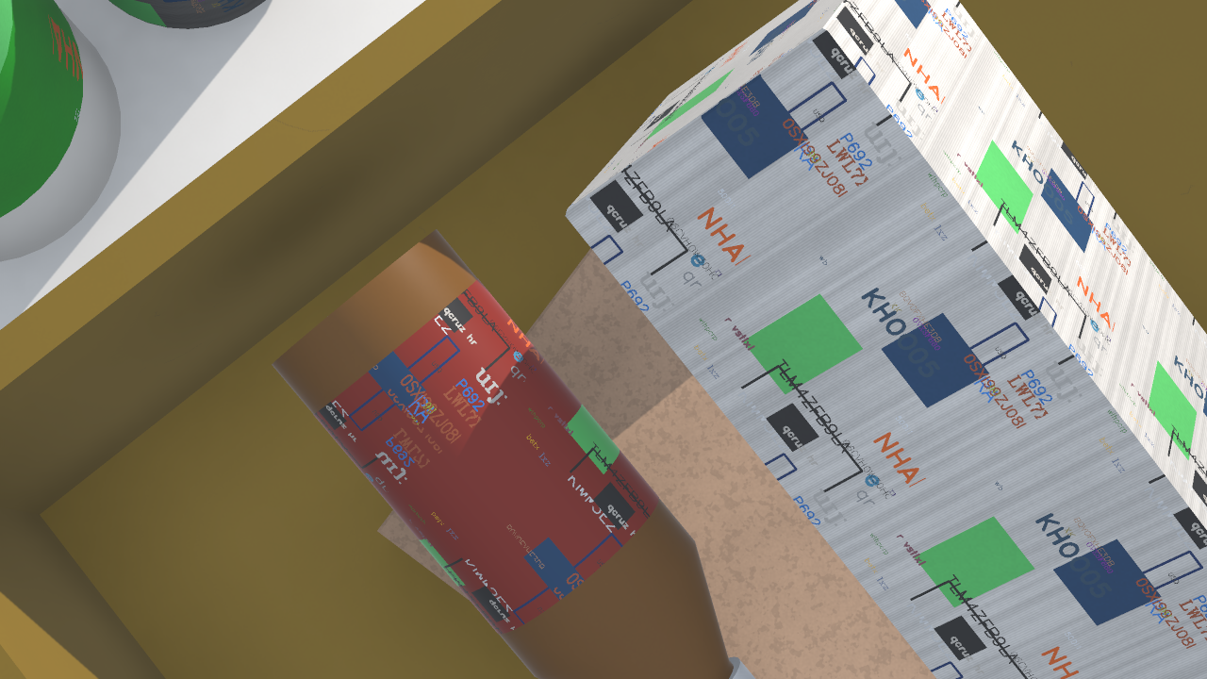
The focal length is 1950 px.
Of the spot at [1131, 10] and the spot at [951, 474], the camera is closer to the spot at [951, 474].
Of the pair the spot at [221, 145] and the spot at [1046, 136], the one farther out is the spot at [221, 145].
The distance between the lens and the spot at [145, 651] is 52 cm.
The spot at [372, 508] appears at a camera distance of 52 cm.
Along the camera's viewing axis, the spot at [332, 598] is 52 cm out.
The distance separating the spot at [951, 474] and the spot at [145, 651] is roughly 24 cm.
